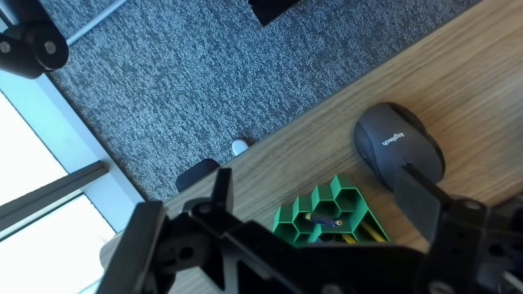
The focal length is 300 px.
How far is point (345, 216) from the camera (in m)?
0.310
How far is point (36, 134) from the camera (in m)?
1.174
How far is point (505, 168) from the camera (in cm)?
31.3
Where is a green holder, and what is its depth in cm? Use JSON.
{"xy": [335, 199], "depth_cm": 30.5}
